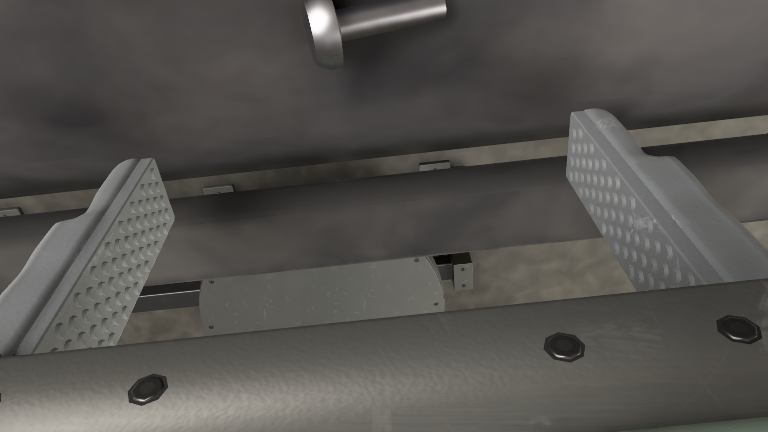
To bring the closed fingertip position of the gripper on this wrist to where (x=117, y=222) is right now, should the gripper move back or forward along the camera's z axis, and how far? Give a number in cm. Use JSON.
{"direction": "back", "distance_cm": 2.9}

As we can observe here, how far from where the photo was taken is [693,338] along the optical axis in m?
0.070

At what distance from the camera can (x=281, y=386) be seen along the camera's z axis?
2.76 inches

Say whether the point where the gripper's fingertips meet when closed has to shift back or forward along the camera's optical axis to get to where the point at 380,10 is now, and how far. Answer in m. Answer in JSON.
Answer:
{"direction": "back", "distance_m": 0.020}

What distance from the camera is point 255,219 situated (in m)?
0.185

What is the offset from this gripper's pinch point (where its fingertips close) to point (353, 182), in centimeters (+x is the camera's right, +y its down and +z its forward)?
(-0.5, 0.3, 2.5)

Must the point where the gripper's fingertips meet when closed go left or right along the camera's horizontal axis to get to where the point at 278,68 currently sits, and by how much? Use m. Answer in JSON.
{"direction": "left", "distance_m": 0.023}

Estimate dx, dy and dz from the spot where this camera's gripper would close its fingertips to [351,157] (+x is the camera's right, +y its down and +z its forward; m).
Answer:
(-0.006, -0.006, 0.039)

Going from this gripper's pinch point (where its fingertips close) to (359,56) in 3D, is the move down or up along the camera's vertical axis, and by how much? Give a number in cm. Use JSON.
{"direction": "up", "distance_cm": 2.9}

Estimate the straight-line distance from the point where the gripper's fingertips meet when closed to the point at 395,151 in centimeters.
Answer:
3.9

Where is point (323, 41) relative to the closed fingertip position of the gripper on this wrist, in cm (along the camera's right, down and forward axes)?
(-0.9, -2.7, -2.6)

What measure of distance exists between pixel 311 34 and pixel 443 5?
3.4 centimetres

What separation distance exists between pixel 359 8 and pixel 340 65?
0.014m

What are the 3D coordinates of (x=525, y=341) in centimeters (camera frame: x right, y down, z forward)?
(1.7, 1.5, 7.2)

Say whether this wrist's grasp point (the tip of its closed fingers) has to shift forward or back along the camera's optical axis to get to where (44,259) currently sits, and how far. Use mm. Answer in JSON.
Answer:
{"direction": "back", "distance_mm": 42}

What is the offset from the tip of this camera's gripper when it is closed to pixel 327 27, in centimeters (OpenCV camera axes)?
(-0.8, -2.9, -2.8)

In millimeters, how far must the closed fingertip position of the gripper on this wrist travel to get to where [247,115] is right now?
38

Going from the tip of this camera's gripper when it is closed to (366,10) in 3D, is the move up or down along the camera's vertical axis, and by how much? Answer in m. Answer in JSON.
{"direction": "up", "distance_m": 0.036}

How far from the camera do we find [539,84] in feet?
0.552
